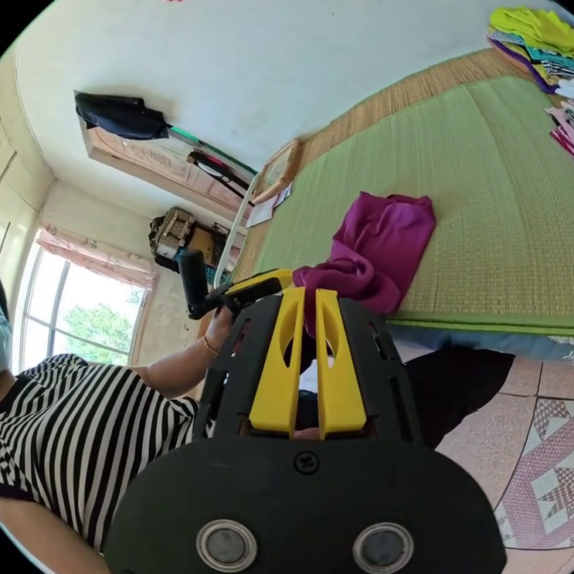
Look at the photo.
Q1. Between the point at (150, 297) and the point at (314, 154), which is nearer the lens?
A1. The point at (314, 154)

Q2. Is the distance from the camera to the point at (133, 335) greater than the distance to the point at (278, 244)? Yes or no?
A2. Yes

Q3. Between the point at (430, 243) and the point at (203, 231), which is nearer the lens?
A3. The point at (430, 243)

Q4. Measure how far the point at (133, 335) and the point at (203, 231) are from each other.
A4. 174.1 cm

